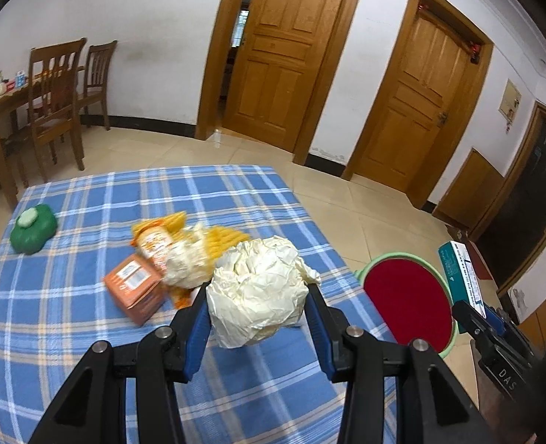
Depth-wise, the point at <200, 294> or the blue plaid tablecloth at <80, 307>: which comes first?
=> point at <200, 294>
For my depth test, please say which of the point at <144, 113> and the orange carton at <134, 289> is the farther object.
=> point at <144, 113>
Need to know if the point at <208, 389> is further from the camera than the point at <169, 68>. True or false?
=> false
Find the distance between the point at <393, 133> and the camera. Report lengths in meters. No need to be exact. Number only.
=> 1.81
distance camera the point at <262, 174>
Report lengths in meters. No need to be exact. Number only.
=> 0.47
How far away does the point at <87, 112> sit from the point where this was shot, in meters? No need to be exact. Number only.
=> 1.57
